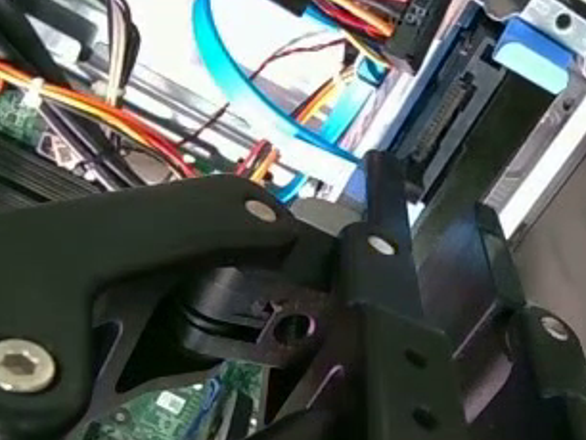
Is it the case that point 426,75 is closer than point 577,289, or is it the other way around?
point 426,75

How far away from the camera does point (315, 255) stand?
0.116 m

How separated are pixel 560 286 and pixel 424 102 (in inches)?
5.32

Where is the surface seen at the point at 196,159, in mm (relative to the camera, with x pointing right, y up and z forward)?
(-43, 27, 353)

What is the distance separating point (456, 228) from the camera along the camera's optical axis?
154mm

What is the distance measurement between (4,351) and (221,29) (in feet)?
0.896

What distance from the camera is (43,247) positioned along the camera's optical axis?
8.6cm

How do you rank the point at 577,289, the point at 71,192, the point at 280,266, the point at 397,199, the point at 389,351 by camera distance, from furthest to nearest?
the point at 71,192, the point at 577,289, the point at 397,199, the point at 280,266, the point at 389,351

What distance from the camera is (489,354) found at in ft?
0.405

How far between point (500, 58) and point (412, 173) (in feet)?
0.118

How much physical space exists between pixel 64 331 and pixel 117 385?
2.5 centimetres

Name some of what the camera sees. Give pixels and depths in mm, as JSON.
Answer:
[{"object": "black plug", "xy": [439, 132], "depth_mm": 179}]

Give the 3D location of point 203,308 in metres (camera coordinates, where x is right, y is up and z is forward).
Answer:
(-0.012, -0.012, 0.106)

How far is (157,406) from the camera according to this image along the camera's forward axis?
0.403 meters

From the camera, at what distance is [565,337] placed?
12.1cm

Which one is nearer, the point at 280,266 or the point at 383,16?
the point at 280,266

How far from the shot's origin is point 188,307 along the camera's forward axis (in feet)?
0.345

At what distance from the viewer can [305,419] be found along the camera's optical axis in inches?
3.31
